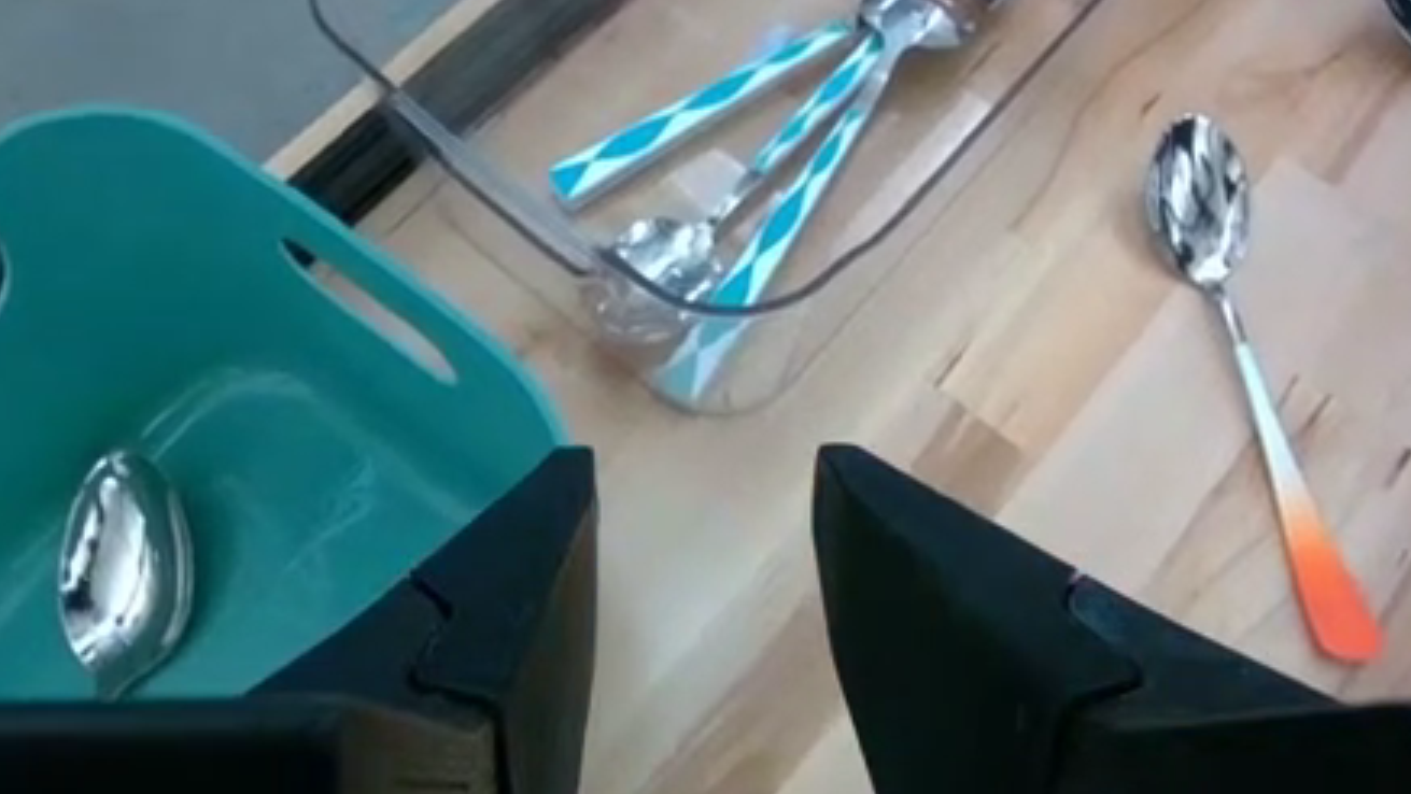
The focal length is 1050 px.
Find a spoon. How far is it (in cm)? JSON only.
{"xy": [1199, 201], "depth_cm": 33.5}
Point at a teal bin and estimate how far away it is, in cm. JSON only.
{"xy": [337, 434], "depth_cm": 33.3}
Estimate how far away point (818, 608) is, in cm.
30.6
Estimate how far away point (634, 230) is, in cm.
34.8
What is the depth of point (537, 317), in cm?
35.1
